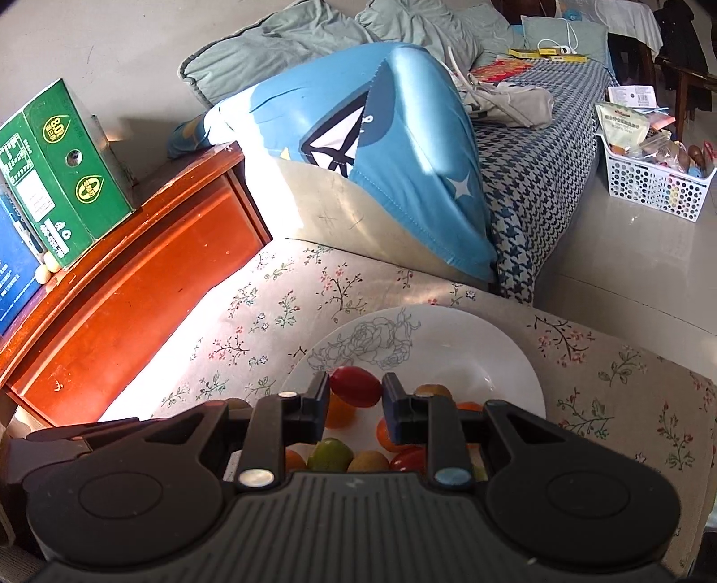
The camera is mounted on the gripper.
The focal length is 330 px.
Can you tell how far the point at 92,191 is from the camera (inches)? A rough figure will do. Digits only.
11
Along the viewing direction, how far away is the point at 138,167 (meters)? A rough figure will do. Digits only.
0.61
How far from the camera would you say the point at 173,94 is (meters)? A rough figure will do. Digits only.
0.59
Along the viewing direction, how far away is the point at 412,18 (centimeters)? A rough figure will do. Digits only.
72
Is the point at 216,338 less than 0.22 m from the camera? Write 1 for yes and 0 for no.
0
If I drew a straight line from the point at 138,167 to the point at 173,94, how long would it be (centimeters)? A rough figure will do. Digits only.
19
